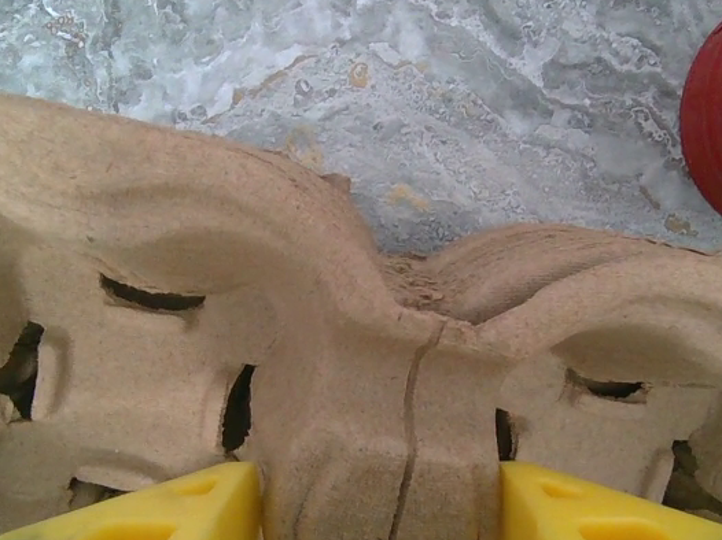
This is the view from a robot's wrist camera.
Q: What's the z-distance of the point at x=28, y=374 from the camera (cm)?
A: 11.1 cm
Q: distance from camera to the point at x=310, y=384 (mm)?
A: 84 mm
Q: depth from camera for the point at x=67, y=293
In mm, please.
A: 101 mm
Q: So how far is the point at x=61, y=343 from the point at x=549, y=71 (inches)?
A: 6.9 in
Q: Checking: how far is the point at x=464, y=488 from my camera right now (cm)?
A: 8.0 cm
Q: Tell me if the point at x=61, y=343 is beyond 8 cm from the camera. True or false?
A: True
